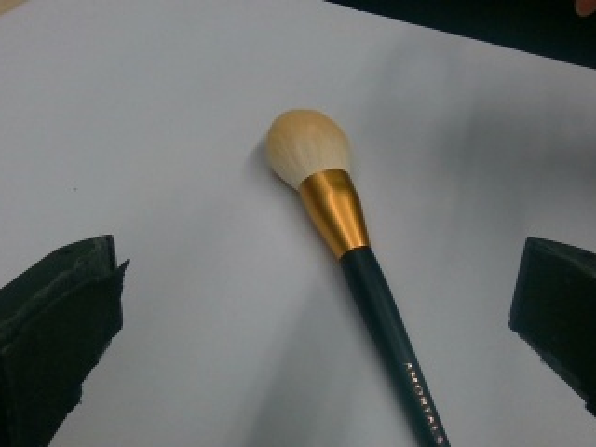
Along the camera's viewing axis, the spot at pixel (414, 207) is 9.2 inches out.
Going straight from the spot at pixel (395, 226) to the spot at pixel (501, 323) covers 2.7 inches.
Between the spot at pixel (475, 125) and the spot at pixel (354, 338), the lens is nearest to the spot at pixel (354, 338).
The camera is separated from the spot at pixel (395, 226) by 8.8 inches.
The depth of the spot at pixel (501, 323) is 7.7 inches.
The z-distance from the camera to the spot at pixel (136, 412) is 5.9 inches.
The distance from the camera to the spot at pixel (459, 45) is 14.0 inches.
